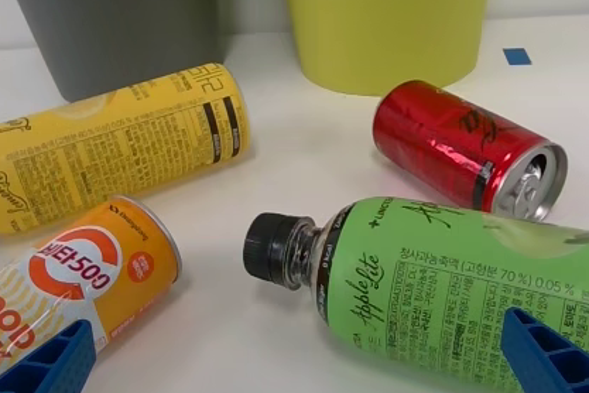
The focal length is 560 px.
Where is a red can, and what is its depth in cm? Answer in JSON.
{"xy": [466, 154], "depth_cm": 28.0}
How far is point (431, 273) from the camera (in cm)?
19.3
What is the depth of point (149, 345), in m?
0.251
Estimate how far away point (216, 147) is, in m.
0.349
